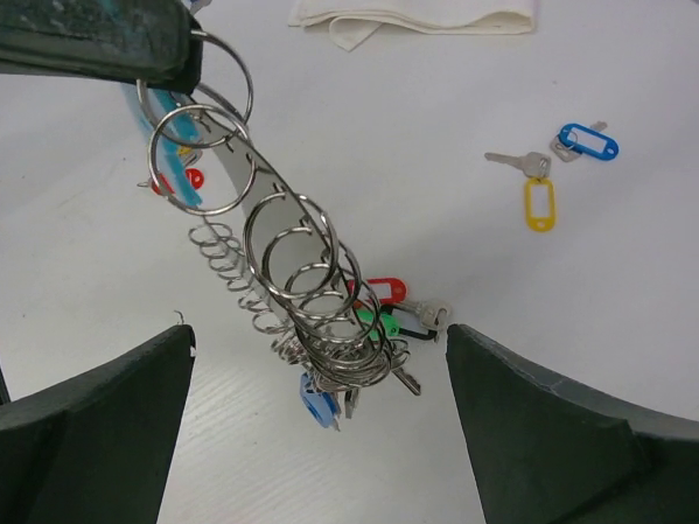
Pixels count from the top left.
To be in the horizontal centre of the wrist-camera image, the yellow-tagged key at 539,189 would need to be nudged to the left.
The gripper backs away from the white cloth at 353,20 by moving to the left.
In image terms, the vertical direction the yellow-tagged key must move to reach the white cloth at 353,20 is up.
